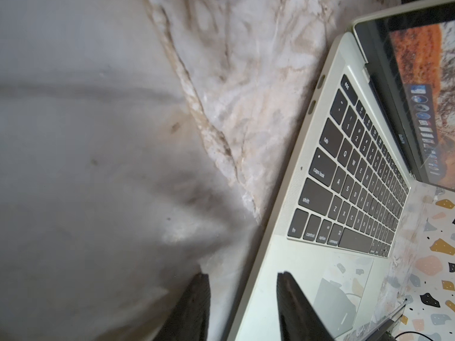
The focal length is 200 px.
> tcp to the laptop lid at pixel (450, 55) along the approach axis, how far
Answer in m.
0.070 meters
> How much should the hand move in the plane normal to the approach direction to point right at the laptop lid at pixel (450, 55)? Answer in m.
Right by 0.120 meters, then up by 0.090 meters
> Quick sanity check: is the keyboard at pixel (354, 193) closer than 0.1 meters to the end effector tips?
No
